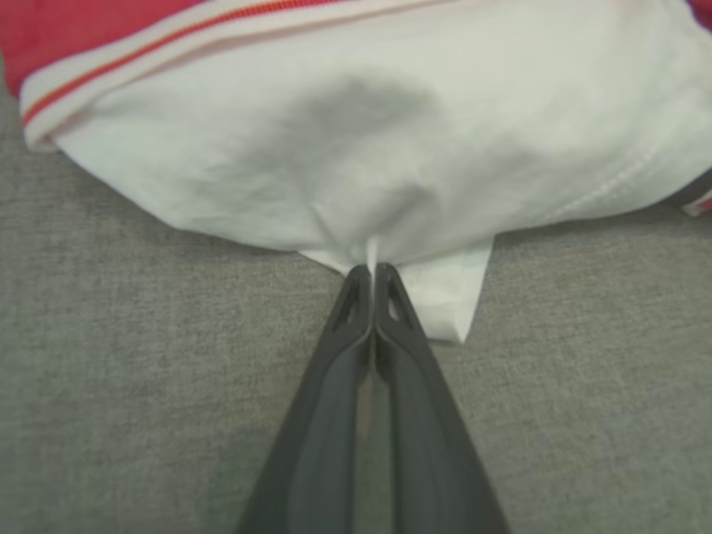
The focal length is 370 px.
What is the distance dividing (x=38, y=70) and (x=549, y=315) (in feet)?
0.455

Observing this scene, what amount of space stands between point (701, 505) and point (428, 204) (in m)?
0.109

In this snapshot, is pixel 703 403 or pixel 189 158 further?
pixel 703 403

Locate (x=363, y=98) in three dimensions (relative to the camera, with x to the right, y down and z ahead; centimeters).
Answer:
(0.2, -3.2, 6.8)

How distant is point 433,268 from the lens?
9.9cm

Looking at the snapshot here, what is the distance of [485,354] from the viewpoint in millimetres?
95

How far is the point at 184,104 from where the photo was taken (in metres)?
0.070

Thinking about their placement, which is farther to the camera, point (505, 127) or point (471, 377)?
point (471, 377)

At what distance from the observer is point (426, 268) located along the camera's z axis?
0.099 m

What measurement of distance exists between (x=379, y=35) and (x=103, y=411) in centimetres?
10.2

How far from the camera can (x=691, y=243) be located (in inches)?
4.35

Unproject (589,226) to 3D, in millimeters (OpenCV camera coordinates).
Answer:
(72, -12, 108)

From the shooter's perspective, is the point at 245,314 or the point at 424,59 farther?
the point at 245,314

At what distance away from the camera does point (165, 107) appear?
0.071 meters

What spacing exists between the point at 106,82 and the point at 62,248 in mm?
46

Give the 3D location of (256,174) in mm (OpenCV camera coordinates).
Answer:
(-21, -20, 77)

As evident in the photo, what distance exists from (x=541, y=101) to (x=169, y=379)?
0.103m

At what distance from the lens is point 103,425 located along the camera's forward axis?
0.082 metres

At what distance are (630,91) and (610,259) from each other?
0.163 feet

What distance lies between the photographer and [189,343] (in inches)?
3.50

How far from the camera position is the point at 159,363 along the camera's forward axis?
0.285ft
